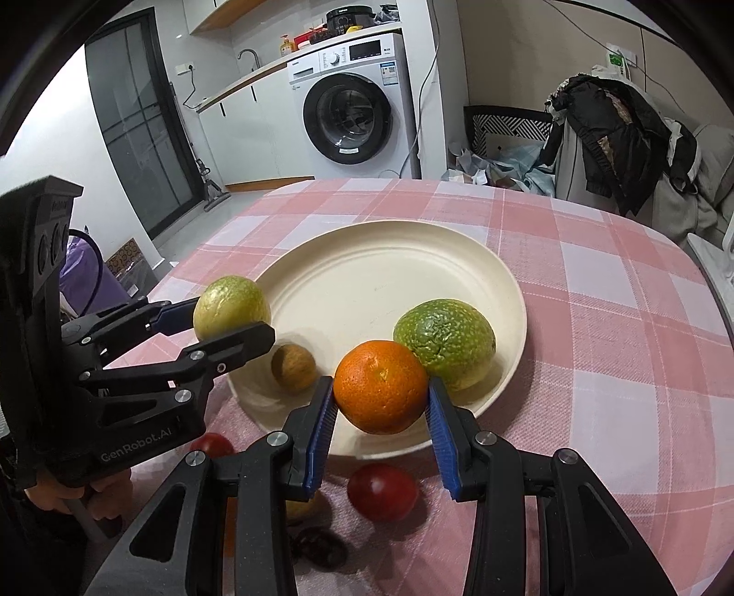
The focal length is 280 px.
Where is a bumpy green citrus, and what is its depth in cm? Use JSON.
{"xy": [444, 342], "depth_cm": 12.8}
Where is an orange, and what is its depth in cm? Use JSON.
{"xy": [381, 386], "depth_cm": 10.4}
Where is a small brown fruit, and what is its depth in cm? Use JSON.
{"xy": [294, 368], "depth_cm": 15.4}
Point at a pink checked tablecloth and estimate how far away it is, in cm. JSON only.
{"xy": [597, 321], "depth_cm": 17.0}
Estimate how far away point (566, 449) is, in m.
0.065
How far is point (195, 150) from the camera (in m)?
1.834
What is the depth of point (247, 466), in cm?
6.2
